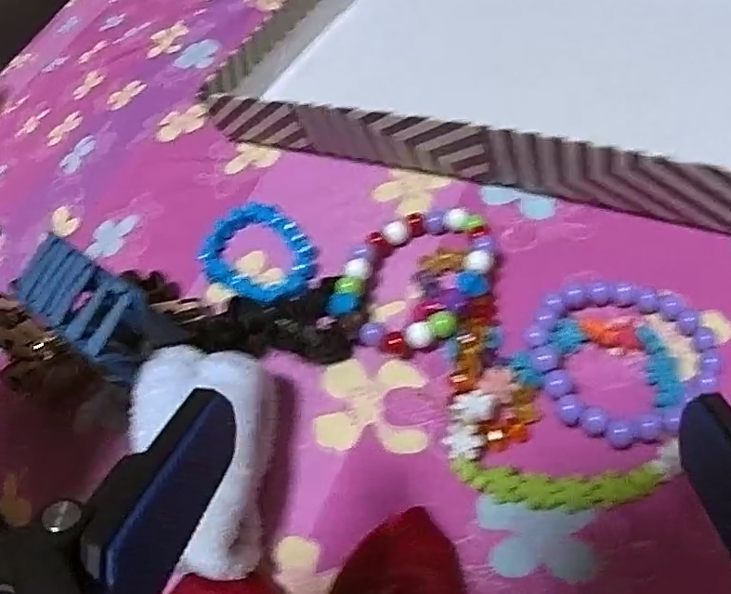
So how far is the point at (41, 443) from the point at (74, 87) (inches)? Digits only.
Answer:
15.4
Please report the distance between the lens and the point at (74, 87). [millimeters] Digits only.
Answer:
496
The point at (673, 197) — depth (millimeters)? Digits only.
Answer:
191
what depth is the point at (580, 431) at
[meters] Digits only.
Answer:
0.176
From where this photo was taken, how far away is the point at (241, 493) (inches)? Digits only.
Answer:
7.1
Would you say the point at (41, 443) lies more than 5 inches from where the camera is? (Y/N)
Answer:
Y
